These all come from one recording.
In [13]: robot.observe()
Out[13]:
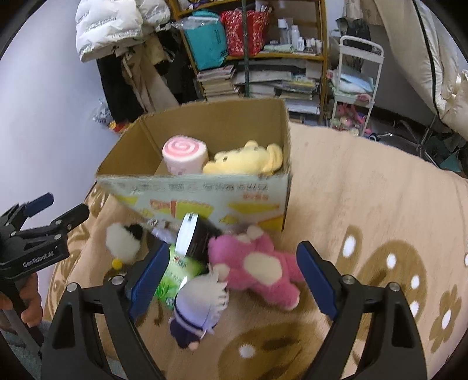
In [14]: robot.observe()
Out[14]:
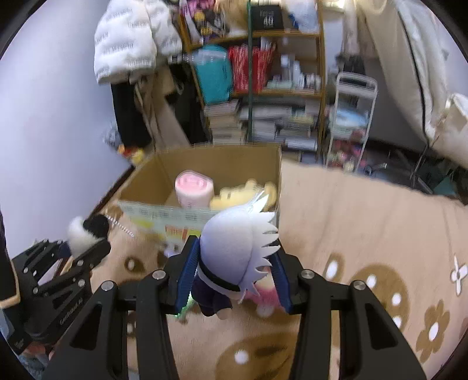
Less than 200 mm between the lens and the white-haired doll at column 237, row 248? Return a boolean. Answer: true
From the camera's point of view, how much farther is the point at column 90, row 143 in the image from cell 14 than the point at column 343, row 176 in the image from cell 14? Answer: 493 mm
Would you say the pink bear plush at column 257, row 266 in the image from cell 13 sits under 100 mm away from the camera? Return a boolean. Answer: false
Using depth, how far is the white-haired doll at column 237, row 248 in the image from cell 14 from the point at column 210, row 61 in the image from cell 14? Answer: 914 mm
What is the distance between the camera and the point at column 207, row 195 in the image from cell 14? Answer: 321 mm
